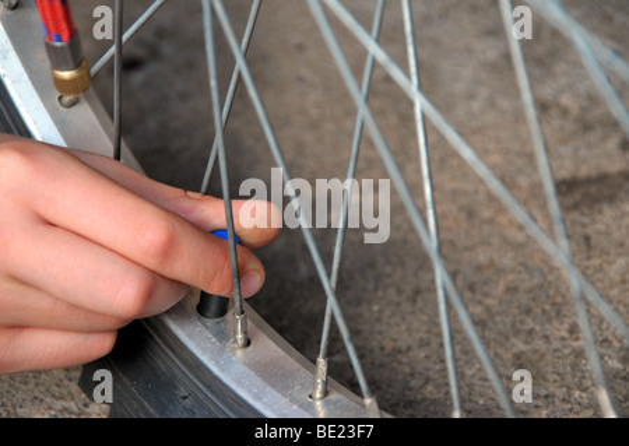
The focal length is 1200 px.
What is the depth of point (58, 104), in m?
0.330
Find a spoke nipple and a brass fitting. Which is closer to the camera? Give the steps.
Spoke nipple: pixel (320, 380), depth ≈ 29.0 cm
Brass fitting: pixel (71, 80), depth ≈ 32.4 cm
Comparison: 29.0 < 32.4
Answer: spoke nipple
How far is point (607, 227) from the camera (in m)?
0.416
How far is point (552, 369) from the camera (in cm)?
36.6
